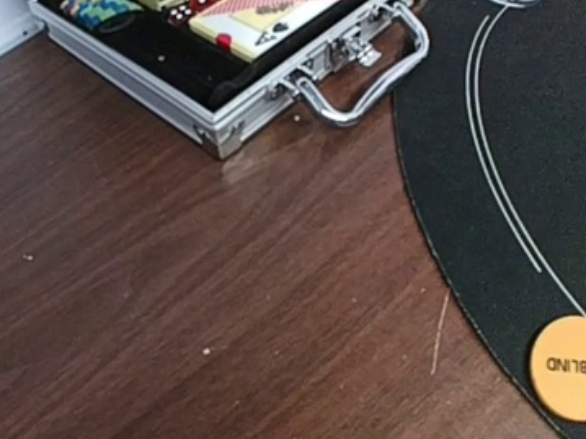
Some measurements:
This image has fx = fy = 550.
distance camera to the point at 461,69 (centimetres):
33
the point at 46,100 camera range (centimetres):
33
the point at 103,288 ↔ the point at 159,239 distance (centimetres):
4
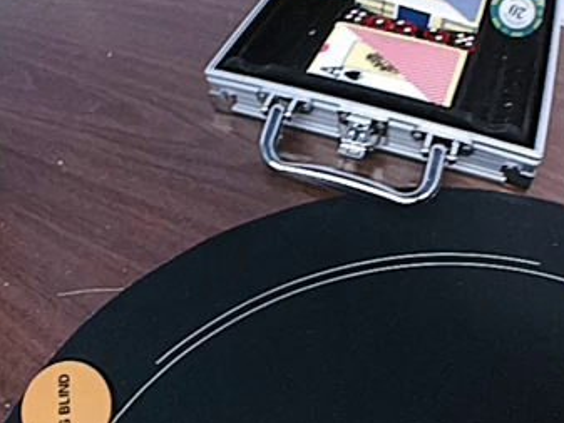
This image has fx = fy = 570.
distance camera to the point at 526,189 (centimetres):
31
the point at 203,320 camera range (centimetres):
28
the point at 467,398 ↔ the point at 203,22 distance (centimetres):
34
